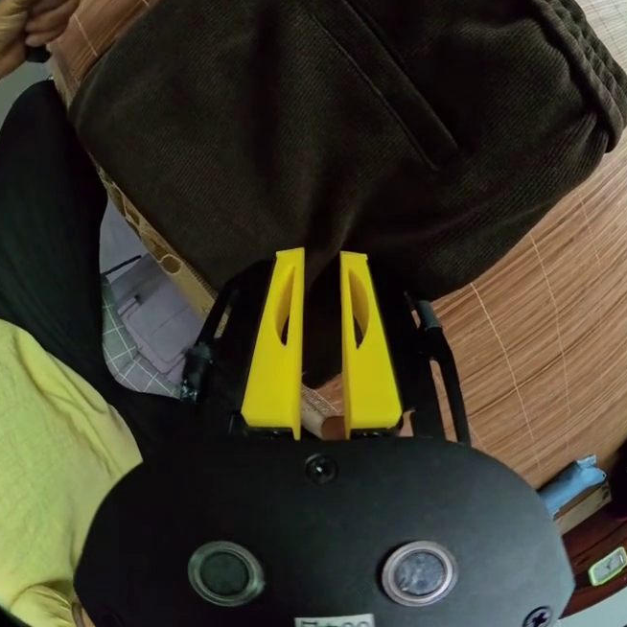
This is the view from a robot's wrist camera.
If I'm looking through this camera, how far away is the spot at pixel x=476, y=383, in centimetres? 24.2
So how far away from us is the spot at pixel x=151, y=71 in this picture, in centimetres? 9.2
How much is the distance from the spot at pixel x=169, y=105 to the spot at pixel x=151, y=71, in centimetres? 2.5
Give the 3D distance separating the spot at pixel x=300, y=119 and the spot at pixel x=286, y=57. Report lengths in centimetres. 3.4
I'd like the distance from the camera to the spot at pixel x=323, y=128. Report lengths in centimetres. 11.4
